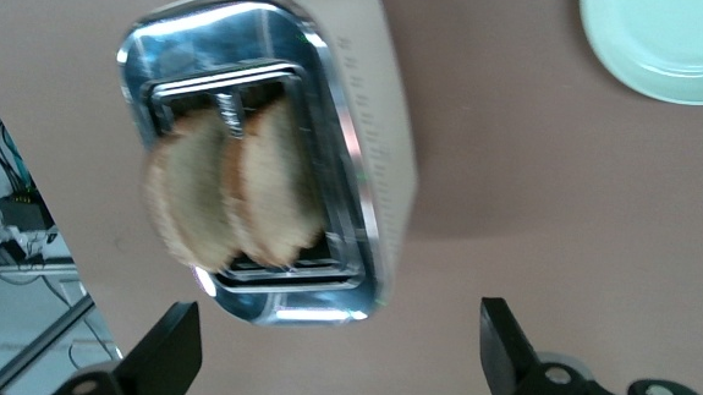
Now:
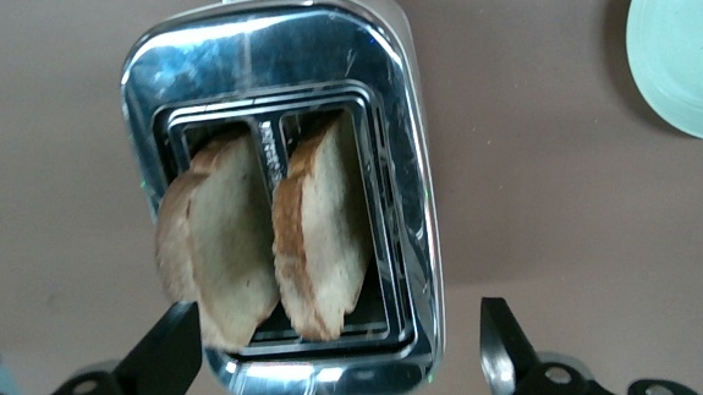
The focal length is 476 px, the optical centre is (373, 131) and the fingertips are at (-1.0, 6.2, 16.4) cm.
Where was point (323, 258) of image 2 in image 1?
[269, 201]
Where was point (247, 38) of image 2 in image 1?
[203, 29]
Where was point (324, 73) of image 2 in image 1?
[261, 55]
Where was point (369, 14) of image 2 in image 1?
[296, 5]
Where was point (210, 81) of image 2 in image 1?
[179, 62]
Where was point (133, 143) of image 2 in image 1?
[131, 111]
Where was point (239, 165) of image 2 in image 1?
[213, 128]
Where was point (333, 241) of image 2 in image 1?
[284, 189]
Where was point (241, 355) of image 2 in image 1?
[221, 276]
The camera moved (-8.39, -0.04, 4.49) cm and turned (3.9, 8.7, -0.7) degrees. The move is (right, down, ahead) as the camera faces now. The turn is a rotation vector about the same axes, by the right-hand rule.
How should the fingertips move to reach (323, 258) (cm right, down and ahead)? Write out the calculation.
Match in image 1: (269, 201)
Lens distortion: small
Corrected for the turn = (269, 201) rotated by (-3.9, -8.7, 0.7) degrees = (187, 237)
Parallax in x = 187 - 323 = -136 px
Pixels from centre = 187 - 373 = -186 px
Depth = (focal length * move right - pixels from centre * move ahead) / parallax = (476 * (-8.39) - (-186) * 4.49) / (-136) = (-3993.64 - (-835.14)) / (-136) = -3158.5 / (-136) = 23.2 cm
Right of the camera = (x - centre x) * depth / focal length = (323 - 373) * 23.2 / 476 = -2.4 cm
Down from the camera = (y - centre y) * depth / focal length = (258 - 131) * 23.2 / 476 = 6.2 cm
From the fingertips = (right, down, depth) - fingertips = (-2.4, 6.2, 23.2) - (-1.0, 6.2, 16.4) = (-1.4, 0.0, 6.8) cm
Between the fingers? no
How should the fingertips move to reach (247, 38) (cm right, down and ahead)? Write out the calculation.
Match in image 1: (203, 29)
Lens distortion: small
Corrected for the turn = (203, 29) rotated by (-3.9, -8.7, 0.7) degrees = (120, 54)
Parallax in x = 120 - 247 = -127 px
Pixels from centre = 120 - 373 = -253 px
Depth = (focal length * move right - pixels from centre * move ahead) / parallax = (476 * (-8.39) - (-253) * 4.49) / (-127) = (-3993.64 - (-1135.97)) / (-127) = -2857.67 / (-127) = 22.5 cm
Right of the camera = (x - centre x) * depth / focal length = (247 - 373) * 22.5 / 476 = -6.0 cm
Down from the camera = (y - centre y) * depth / focal length = (38 - 131) * 22.5 / 476 = -4.4 cm
From the fingertips = (right, down, depth) - fingertips = (-6.0, -4.4, 22.5) - (-1.0, 6.2, 16.4) = (-5.0, -10.6, 6.1) cm
Between the fingers? no
